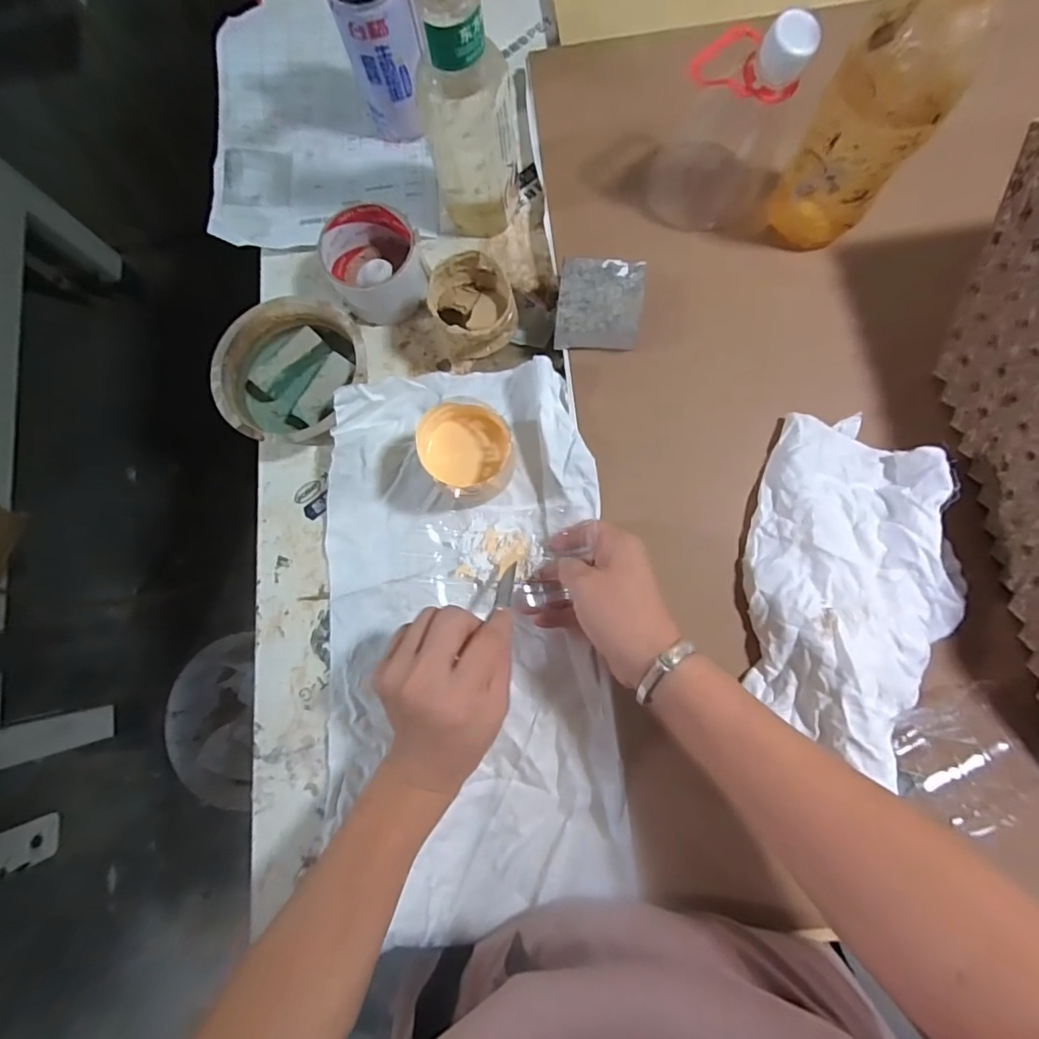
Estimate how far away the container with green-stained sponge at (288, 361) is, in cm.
44.5
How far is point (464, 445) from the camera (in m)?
0.373
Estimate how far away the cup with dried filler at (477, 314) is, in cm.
43.3
